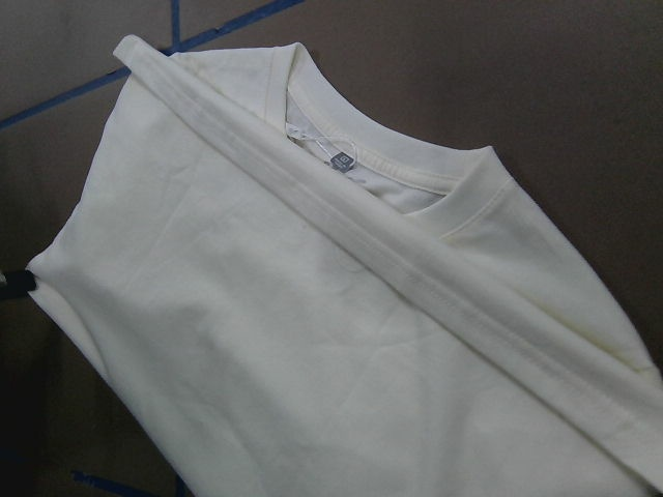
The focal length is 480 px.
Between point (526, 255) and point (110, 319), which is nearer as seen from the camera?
point (526, 255)

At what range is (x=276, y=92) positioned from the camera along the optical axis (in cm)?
35.2

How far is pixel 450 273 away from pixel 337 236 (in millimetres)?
78

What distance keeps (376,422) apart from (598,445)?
0.117 meters

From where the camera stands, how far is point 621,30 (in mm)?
246

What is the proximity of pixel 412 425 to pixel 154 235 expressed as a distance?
0.241 meters

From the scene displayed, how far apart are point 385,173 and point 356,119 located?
4.4 centimetres

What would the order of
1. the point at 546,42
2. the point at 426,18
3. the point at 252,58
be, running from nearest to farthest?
the point at 546,42 < the point at 426,18 < the point at 252,58

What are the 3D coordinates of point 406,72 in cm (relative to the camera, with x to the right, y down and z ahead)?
(4.7, -11.1, 30.6)

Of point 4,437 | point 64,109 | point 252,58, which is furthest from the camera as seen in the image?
point 4,437

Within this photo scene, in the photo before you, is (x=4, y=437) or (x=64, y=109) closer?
(x=64, y=109)

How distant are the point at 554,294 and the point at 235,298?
0.671 ft

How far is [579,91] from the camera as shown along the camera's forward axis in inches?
10.03

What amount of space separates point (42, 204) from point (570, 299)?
0.518m

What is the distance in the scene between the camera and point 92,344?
38.9 cm

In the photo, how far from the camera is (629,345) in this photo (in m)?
0.236

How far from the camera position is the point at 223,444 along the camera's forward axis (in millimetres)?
329

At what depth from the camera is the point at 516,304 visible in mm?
257

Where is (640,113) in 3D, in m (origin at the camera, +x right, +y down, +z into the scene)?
(0.155, -0.067, 0.240)

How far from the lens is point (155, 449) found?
41.0 centimetres

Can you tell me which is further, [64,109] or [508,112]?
[64,109]

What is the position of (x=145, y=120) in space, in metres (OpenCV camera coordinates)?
(-0.162, -0.109, 0.413)

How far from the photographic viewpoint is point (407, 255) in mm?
287
